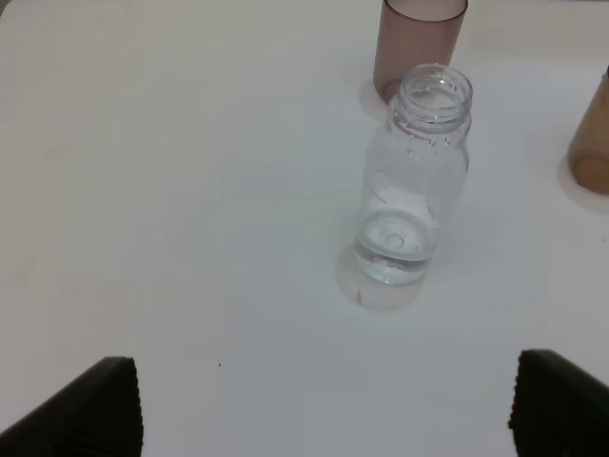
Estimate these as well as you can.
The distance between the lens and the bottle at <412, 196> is 0.342 m.
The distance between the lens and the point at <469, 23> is 0.621 m.
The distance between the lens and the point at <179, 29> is 0.594 m.
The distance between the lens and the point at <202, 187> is 0.456 m.
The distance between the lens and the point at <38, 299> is 0.386 m.
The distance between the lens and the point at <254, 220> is 0.436 m.
